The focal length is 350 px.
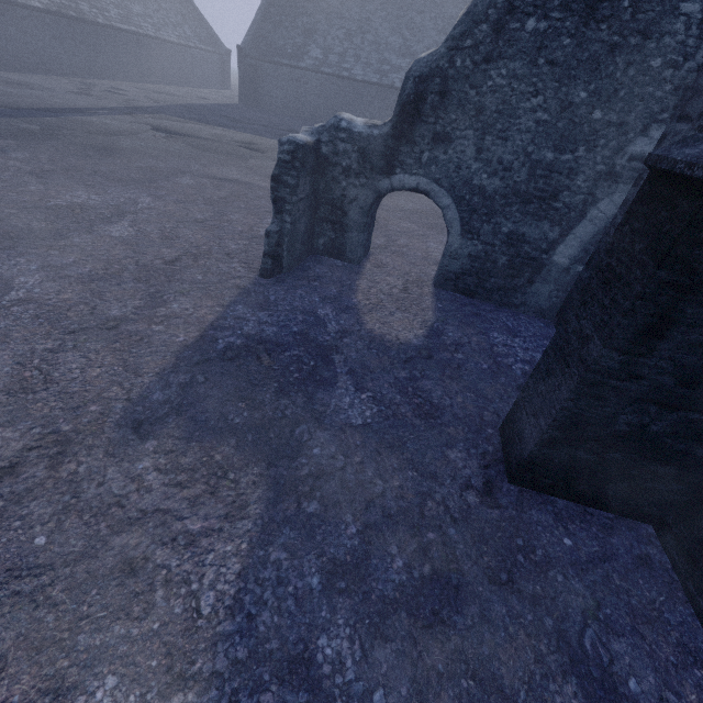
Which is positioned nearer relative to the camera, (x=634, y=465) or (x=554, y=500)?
(x=634, y=465)

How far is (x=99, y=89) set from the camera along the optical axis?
61.1 feet

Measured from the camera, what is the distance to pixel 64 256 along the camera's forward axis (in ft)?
14.6

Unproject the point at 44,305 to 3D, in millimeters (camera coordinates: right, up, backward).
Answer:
(-3147, 467, -3604)

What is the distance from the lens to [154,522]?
214cm

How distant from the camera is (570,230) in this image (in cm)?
467

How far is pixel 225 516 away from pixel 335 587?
801mm

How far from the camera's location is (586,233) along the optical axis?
4637 millimetres

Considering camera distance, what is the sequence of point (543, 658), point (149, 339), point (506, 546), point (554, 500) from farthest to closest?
point (149, 339) → point (554, 500) → point (506, 546) → point (543, 658)

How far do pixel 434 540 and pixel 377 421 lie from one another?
1.06 metres

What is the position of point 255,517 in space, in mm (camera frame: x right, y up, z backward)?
(-619, -1072, -2264)

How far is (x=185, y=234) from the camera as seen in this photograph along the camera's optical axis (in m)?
5.61

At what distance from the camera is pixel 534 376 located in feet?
9.27

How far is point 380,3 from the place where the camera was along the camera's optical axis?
24.6 m

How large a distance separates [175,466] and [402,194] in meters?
10.3

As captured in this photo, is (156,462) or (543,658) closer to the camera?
(543,658)

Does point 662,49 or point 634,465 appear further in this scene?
point 662,49

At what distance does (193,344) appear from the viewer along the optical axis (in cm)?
352

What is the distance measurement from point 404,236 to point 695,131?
15.1 feet

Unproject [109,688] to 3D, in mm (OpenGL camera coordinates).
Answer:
(-1078, -1498, -1564)

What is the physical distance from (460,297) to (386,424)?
10.3ft

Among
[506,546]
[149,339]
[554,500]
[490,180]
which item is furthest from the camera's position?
[490,180]

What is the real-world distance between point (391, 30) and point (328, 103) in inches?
250
